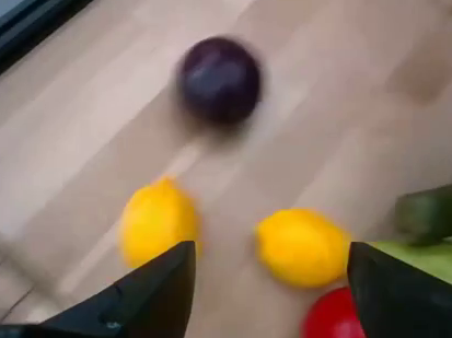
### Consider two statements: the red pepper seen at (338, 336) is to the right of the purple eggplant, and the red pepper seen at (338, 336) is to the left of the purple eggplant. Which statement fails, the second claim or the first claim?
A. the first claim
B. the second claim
B. the second claim

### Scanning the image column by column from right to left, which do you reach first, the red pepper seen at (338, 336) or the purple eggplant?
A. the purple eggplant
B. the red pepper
B. the red pepper

